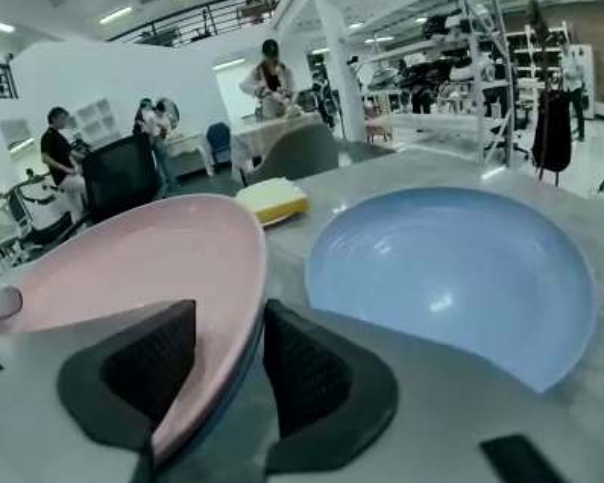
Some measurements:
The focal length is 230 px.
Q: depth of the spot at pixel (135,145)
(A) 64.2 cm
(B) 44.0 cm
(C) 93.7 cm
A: (C) 93.7 cm
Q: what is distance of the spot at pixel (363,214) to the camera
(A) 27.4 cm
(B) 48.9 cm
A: (A) 27.4 cm
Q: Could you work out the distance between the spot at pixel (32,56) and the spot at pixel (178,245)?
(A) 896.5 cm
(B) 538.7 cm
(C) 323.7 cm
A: (B) 538.7 cm
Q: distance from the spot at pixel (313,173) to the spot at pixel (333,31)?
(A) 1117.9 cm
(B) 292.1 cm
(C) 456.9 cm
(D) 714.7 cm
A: (B) 292.1 cm
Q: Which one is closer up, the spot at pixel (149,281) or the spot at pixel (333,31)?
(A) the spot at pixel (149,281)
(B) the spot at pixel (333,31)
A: (A) the spot at pixel (149,281)
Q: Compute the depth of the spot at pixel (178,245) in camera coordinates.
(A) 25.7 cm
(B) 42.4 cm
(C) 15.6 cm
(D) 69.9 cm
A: (C) 15.6 cm
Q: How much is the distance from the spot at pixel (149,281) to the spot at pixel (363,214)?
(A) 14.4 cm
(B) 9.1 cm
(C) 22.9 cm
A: (C) 22.9 cm
